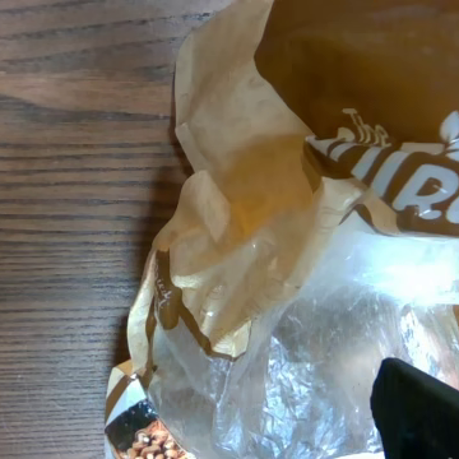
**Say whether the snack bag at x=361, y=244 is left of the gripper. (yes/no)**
no

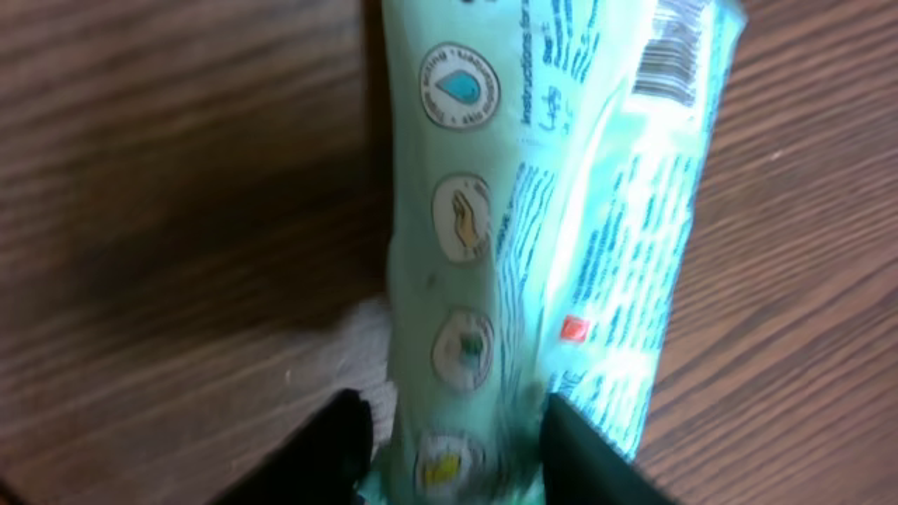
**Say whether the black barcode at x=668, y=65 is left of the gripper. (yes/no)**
no

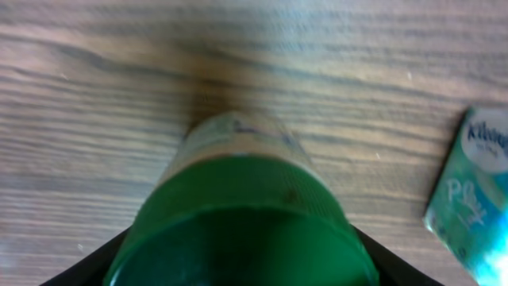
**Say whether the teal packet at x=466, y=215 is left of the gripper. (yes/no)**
no

